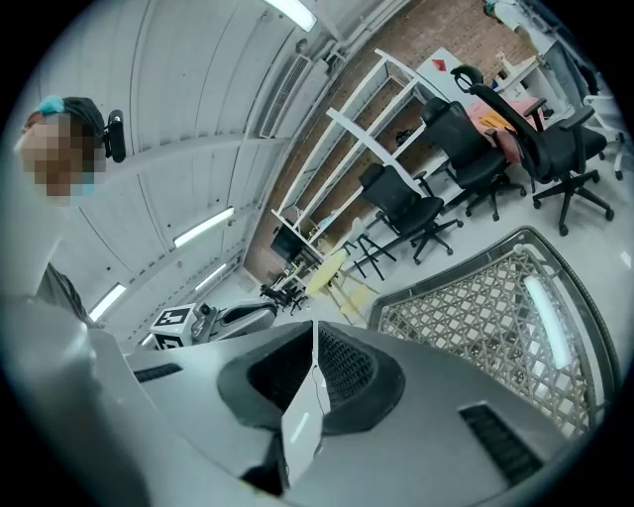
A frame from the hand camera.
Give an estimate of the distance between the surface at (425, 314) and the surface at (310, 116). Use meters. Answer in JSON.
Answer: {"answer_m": 3.01}
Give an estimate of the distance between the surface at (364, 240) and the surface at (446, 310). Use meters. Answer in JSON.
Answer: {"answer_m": 1.78}
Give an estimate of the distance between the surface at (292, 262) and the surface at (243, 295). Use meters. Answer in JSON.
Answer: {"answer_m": 2.49}
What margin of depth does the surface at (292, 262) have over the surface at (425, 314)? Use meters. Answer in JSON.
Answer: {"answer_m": 3.58}
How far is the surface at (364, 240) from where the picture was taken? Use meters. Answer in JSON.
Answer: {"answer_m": 2.05}
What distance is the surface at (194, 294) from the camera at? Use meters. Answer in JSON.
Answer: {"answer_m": 4.07}
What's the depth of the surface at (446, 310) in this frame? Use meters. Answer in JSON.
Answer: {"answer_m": 0.33}
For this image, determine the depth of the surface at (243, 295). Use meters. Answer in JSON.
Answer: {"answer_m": 4.87}
